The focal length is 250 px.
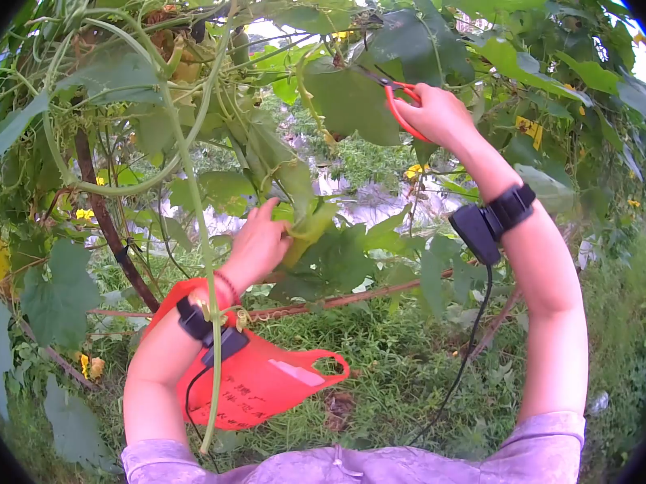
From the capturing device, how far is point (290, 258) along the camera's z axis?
0.41 metres

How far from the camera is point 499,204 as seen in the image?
19.7 cm

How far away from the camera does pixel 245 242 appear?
32.0 cm

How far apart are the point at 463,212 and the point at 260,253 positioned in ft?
0.80

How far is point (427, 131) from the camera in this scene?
23.3cm

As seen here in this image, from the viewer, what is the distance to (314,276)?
21.81 inches

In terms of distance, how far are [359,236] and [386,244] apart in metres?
0.11

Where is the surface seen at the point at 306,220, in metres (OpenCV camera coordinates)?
(-0.025, -0.033, 0.380)

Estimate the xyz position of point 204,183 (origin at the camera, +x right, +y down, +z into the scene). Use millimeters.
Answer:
(-281, -137, 531)

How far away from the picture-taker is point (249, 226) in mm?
345

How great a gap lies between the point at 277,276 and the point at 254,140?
0.27 meters

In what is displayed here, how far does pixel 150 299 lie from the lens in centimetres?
46.7

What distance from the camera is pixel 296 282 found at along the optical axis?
1.624 ft

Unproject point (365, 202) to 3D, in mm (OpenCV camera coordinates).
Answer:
(491, -457, 2804)

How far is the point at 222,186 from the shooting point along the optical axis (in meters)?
0.56

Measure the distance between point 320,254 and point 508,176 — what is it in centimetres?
42.1
